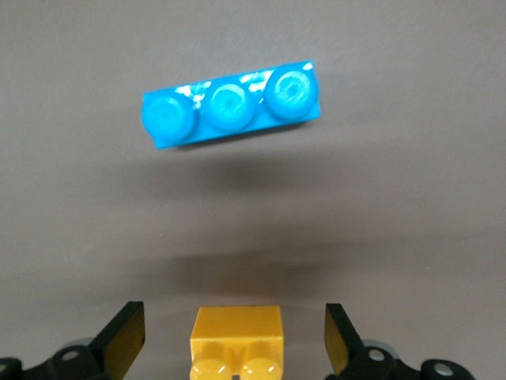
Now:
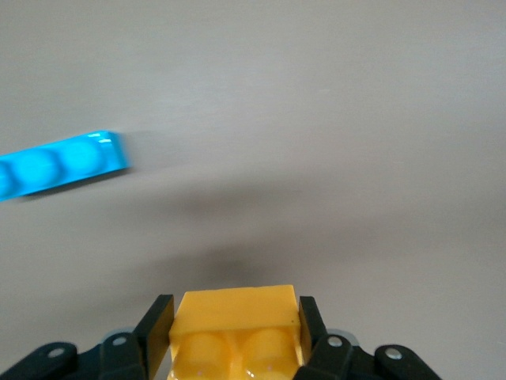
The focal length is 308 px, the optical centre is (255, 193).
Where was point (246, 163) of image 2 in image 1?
[464, 127]
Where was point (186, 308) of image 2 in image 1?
moved
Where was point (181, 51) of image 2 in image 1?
out of view
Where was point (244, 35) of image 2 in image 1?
out of view
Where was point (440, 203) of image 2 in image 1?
out of view
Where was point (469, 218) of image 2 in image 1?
out of view
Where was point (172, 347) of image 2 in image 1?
moved
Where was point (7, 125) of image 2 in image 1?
[170, 50]
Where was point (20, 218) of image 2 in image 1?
[170, 173]
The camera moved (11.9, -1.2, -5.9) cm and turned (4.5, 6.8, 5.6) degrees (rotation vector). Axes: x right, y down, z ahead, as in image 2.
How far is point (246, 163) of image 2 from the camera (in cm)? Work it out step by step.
Same point in image 1: (464, 127)
Lens distortion: small
With the camera's turn undone = (464, 127) rotated by (-4.5, -6.8, -5.6) degrees = (406, 139)
Parallax in x = 406 - 246 = 160 px
Pixels from centre = 406 - 255 = 151 px
Depth = (focal length · move right - pixels from centre · move ahead) / parallax = (308 · 11.9 - 151 · (-5.9)) / 160 = (3665.2 - (-890.9)) / 160 = 4556.1 / 160 = 28.5 cm
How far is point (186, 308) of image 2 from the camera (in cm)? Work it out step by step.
Same point in image 1: it moved, so can't triangulate
Depth ≈ 16.0 cm
